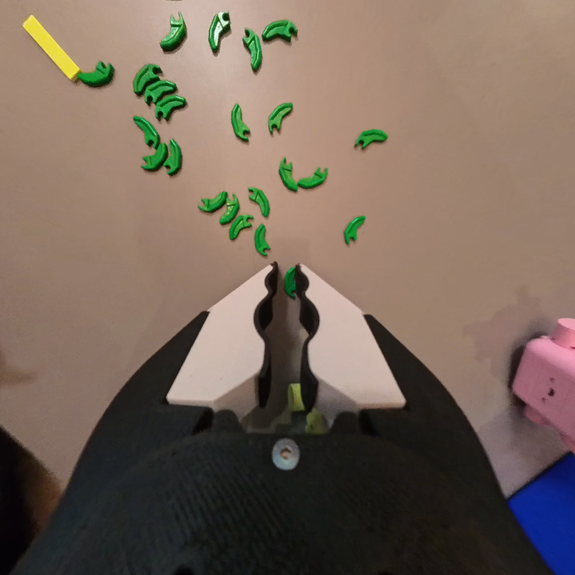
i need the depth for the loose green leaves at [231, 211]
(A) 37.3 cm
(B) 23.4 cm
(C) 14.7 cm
C
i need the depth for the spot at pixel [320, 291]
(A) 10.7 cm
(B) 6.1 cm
A
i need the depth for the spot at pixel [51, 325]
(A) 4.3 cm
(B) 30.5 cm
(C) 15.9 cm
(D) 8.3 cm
C
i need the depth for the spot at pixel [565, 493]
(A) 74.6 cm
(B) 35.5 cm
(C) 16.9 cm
C
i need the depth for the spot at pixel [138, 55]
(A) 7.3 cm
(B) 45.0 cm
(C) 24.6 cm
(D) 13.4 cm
D
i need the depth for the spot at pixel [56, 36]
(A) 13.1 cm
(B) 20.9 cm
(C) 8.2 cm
A
